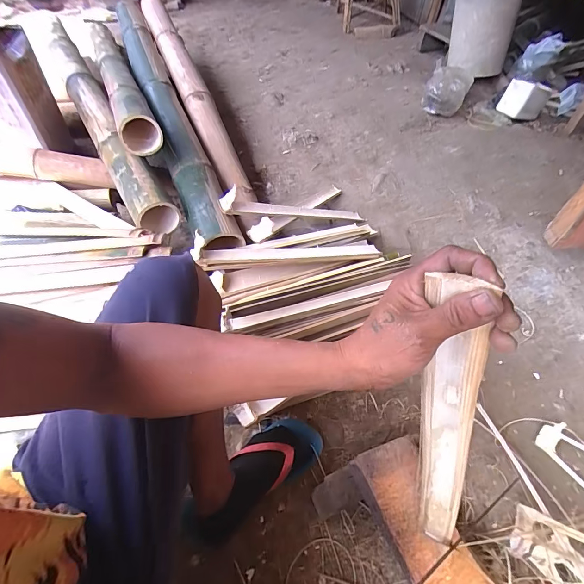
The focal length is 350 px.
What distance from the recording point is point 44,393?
0.920 feet

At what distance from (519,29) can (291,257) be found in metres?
2.33

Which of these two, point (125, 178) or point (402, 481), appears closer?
point (402, 481)

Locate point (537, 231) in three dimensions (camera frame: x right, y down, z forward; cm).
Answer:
(76.9, -19.1, 110.2)

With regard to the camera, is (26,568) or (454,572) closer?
(26,568)

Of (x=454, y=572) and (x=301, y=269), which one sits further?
(x=301, y=269)

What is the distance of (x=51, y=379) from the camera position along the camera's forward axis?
27.4 centimetres

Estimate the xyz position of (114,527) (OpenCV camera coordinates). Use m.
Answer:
(-0.179, 0.237, 0.360)

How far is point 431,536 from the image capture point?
0.51 metres

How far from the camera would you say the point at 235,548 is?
0.61 metres

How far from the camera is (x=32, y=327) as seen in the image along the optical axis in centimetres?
25.7

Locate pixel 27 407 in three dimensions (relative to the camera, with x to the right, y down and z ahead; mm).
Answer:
(-207, 90, 280)

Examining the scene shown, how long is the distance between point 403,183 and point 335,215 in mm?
346

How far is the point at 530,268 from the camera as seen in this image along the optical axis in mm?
1001

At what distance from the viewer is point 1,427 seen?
0.62 meters

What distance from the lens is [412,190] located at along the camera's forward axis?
3.869 ft

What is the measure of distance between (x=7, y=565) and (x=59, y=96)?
156.4 centimetres

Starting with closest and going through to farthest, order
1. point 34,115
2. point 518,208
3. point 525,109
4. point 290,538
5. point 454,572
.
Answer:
point 454,572 → point 290,538 → point 34,115 → point 518,208 → point 525,109

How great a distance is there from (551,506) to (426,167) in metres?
1.05

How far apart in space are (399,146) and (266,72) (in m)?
0.95

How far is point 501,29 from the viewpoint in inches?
70.15

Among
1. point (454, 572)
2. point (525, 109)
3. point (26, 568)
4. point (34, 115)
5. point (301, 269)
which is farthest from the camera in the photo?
point (525, 109)

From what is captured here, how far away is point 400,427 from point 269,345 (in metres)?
0.55
